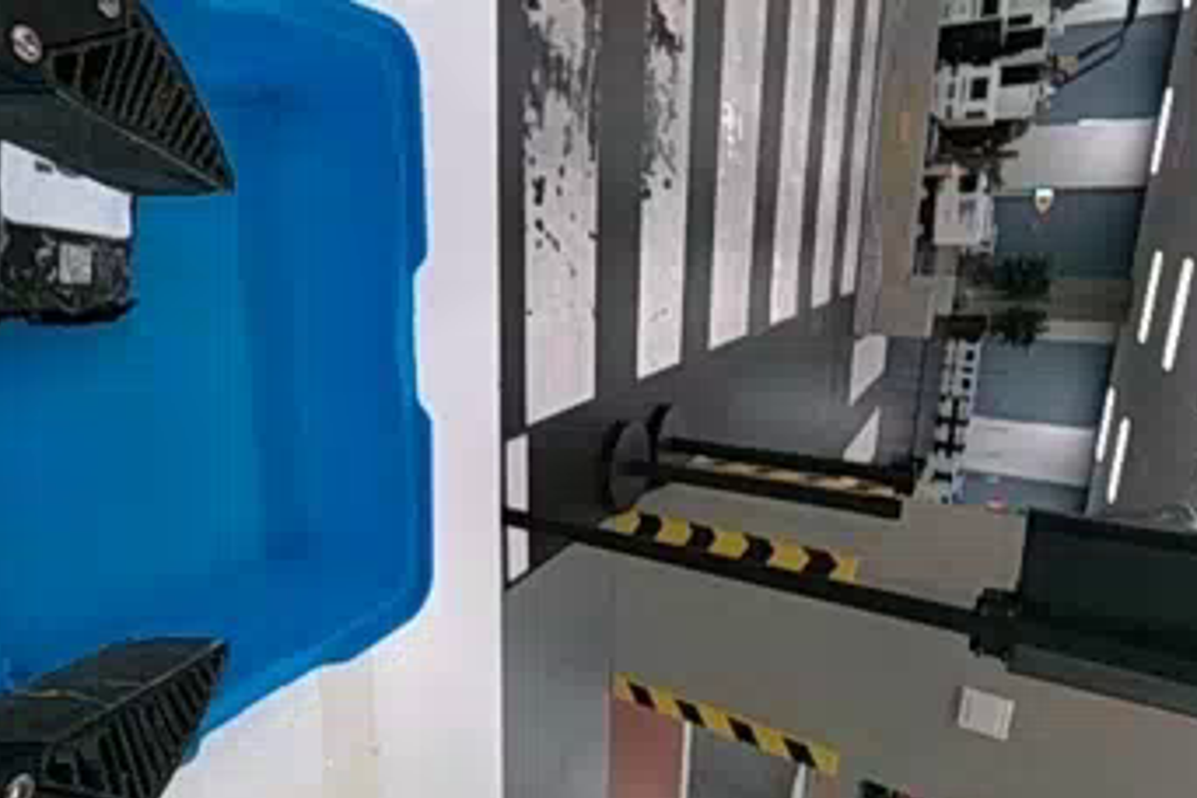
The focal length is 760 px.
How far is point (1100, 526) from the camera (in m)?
1.39
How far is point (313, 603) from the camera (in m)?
0.41
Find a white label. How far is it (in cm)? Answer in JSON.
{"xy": [54, 201], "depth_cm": 27.9}
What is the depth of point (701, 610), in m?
2.57
